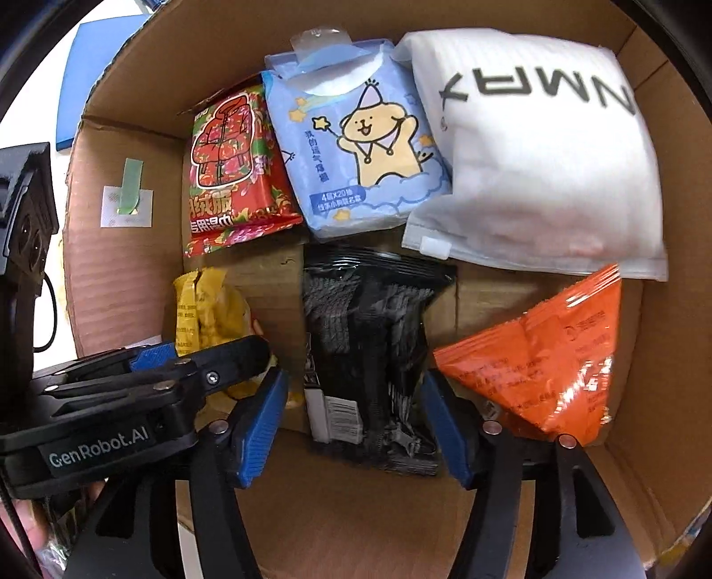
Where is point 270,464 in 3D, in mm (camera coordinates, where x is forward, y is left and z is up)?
(148, 54, -103)

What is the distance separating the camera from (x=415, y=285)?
12.3cm

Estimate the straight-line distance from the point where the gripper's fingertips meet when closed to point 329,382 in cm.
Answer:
1.7

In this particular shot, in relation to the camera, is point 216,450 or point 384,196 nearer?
point 216,450

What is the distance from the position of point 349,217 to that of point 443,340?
0.077 metres

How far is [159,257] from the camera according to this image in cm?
16.7

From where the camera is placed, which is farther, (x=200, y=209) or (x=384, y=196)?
(x=200, y=209)

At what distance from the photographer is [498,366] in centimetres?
8.2

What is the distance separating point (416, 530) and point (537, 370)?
9.2 cm

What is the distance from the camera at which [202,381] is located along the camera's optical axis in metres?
0.083

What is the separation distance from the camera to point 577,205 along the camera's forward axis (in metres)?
0.060

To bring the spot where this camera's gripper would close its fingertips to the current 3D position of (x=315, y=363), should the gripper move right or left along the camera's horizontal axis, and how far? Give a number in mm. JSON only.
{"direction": "left", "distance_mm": 21}

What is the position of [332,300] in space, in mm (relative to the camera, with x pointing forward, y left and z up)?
(135, 10, 2)

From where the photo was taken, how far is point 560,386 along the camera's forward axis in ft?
0.227

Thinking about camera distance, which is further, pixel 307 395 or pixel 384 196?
pixel 307 395

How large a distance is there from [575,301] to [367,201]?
0.093 m

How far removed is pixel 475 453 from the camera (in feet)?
0.213

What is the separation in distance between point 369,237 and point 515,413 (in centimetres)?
10.4

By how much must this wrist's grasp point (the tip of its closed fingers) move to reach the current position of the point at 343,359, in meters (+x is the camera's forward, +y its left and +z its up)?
(0.004, 0.006, 0.009)

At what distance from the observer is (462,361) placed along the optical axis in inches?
3.46

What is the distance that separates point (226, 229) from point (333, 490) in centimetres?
15.7

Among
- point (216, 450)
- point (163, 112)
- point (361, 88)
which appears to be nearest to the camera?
point (216, 450)

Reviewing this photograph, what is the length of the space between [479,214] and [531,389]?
61 millimetres

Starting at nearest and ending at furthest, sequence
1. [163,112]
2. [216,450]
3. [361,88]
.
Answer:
1. [216,450]
2. [361,88]
3. [163,112]

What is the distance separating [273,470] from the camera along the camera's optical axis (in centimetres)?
14.3

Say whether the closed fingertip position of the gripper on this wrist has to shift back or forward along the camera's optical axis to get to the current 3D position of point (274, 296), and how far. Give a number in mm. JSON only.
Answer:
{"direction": "forward", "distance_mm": 33}

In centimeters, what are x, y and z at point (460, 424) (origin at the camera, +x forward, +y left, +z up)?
(7.6, -3.4, -3.8)
